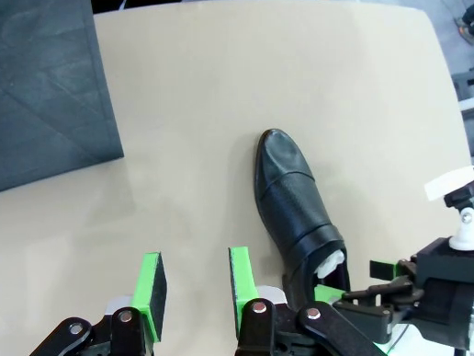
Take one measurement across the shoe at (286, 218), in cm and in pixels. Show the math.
True span ≈ 7.7 cm
Opposite edges: (266, 225), (323, 206)
Apparent span = √((323 - 266)² + (225 - 206)²) = 60 px
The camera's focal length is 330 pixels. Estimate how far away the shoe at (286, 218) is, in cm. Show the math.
Depth = focal length · true span / apparent span = 330 · 7.7 / 60 = 42.4 cm
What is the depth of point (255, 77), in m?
0.451
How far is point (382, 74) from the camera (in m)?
0.514
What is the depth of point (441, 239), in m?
0.233
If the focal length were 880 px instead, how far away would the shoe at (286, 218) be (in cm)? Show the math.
Depth = focal length · true span / apparent span = 880 · 7.7 / 60 = 112.9 cm
